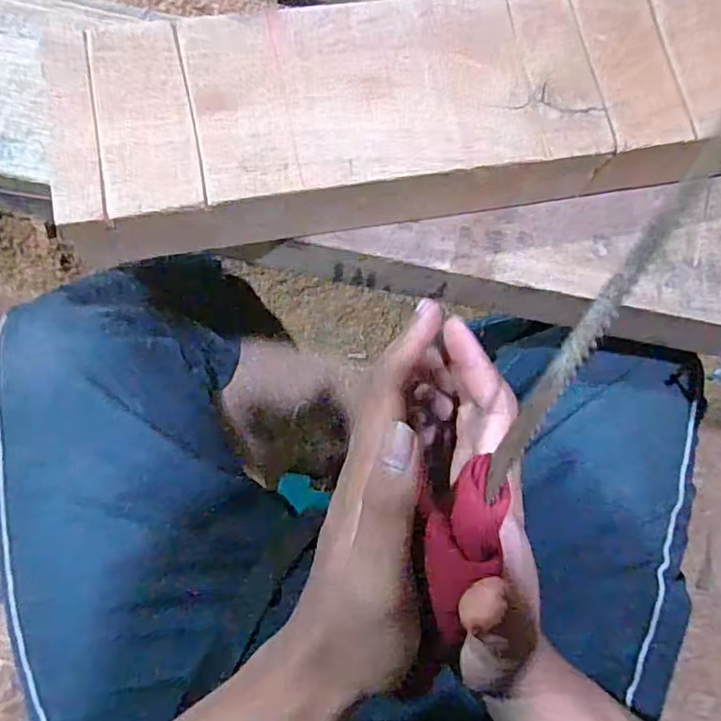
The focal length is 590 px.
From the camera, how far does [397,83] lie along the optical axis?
1.093 feet

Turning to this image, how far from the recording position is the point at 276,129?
327mm

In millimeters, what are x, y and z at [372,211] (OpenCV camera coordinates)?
(8, -86, 337)

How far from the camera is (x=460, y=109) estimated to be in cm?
33.0

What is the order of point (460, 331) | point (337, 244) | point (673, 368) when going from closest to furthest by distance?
point (460, 331)
point (337, 244)
point (673, 368)

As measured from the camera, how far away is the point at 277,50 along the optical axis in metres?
0.334

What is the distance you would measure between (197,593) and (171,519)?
5.7 centimetres

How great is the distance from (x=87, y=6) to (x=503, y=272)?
1.100ft

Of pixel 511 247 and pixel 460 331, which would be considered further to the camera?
pixel 511 247

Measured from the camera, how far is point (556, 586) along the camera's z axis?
447 millimetres

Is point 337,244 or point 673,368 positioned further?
point 673,368

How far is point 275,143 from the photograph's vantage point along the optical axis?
12.80 inches

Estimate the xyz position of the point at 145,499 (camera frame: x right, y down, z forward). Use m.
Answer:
(-0.158, 0.102, 0.452)

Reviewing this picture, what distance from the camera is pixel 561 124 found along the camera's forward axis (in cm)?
33.4

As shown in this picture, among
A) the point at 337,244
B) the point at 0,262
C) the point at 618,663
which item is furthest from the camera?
the point at 0,262

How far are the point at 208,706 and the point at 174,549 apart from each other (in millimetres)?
191

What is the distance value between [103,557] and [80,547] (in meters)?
0.018

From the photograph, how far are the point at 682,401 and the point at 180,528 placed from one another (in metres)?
0.407

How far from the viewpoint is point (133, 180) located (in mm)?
317

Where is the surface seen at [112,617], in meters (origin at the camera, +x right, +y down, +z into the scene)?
(-0.173, 0.180, 0.432)

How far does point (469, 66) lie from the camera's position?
0.337m

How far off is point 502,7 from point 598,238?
0.155m
